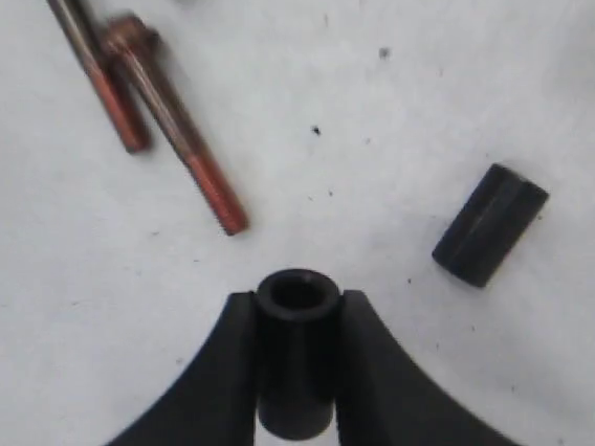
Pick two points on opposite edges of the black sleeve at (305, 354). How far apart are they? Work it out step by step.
True span ≈ 1.5 cm
Edge pixels: (262, 354), (334, 354)
Span in the image = 334 - 262 = 72 px
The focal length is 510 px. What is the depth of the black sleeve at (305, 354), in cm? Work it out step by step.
Distance from the camera = focal length · true span / span in the image = 510 · 1.5 / 72 = 10.6 cm
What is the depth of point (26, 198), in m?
0.203
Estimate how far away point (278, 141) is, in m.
0.181
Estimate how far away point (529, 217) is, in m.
0.157
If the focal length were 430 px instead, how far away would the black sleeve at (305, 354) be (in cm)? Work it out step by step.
Distance from the camera = focal length · true span / span in the image = 430 · 1.5 / 72 = 9.0 cm
